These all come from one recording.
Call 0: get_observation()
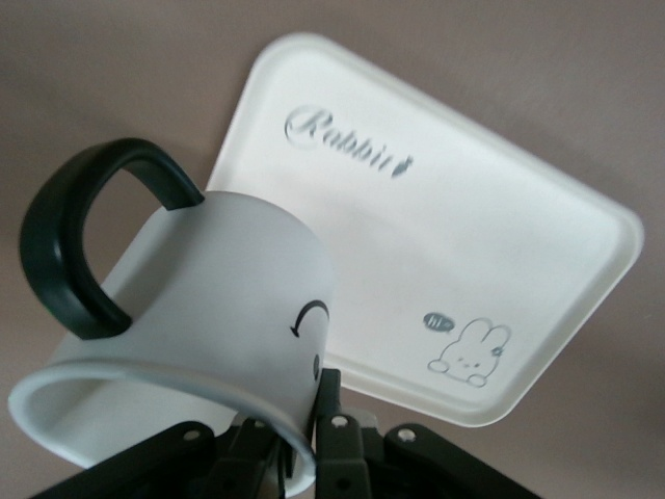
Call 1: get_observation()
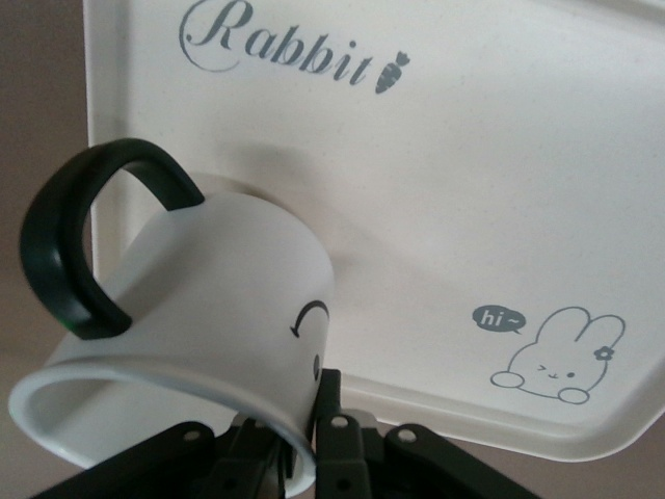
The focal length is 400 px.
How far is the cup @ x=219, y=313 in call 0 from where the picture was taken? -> About 11.8 centimetres from the camera.
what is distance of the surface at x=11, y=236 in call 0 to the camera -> The depth is 27.3 centimetres.
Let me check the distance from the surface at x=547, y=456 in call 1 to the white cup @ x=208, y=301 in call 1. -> That's roughly 23.3 centimetres.
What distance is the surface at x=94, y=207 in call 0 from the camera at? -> About 27.0 centimetres.
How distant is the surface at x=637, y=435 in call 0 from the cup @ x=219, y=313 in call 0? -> Somewhere around 46.1 centimetres.
